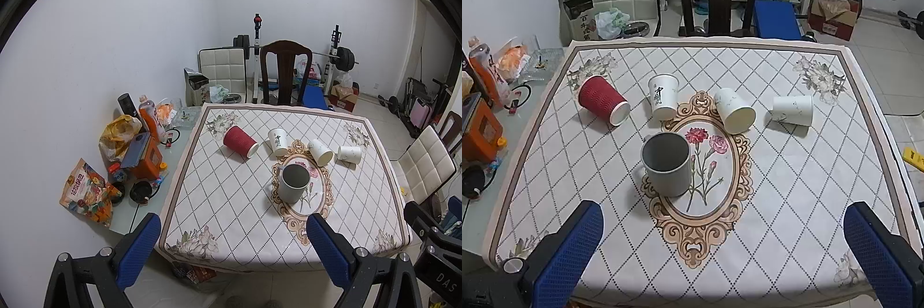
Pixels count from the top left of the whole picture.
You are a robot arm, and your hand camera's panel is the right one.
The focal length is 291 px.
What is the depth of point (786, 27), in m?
1.85
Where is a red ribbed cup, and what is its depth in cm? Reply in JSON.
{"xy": [602, 99], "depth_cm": 59.5}
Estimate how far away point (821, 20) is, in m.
2.18
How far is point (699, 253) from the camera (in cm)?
45.6
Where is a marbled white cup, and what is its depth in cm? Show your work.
Position in the image: (792, 111)
Edge pixels: (771, 111), (812, 111)
Size in the image = 812 - 771 = 41 px
Actual size ≈ 9.1 cm
Distance from the camera = focal length × actual size / size in the image = 291 × 9.1 / 41 = 64.6 cm
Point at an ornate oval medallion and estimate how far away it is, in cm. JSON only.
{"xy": [705, 172], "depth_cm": 56.4}
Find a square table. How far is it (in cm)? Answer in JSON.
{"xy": [772, 224], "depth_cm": 49.6}
